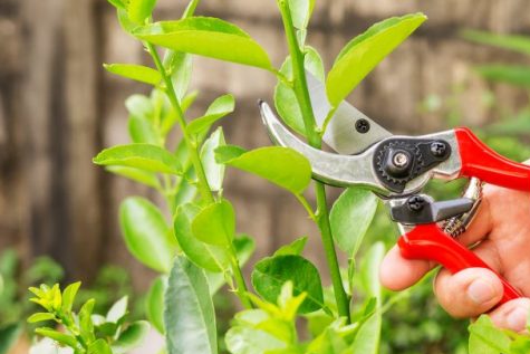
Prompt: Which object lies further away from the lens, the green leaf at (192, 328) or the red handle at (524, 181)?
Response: red handle

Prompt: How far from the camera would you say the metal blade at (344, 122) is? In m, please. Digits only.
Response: 0.716

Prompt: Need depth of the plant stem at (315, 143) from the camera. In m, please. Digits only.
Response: 0.595

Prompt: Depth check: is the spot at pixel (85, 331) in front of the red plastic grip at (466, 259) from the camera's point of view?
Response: yep

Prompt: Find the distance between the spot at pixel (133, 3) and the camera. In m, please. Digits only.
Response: 0.570

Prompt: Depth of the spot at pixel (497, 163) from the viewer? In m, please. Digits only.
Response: 0.726

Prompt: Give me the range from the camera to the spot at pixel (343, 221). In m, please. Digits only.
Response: 0.630

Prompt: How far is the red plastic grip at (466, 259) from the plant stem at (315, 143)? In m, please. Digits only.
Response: 0.142

